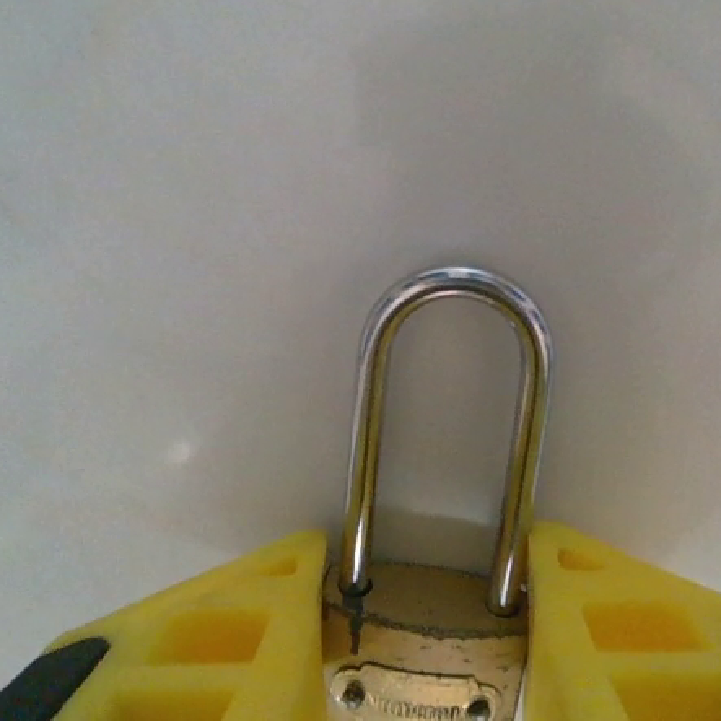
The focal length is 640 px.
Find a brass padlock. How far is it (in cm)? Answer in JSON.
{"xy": [422, 640], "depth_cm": 7.7}
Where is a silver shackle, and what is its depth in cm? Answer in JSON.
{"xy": [443, 282], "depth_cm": 7.8}
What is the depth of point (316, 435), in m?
0.089
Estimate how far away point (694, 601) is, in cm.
6.9
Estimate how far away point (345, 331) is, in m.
0.083
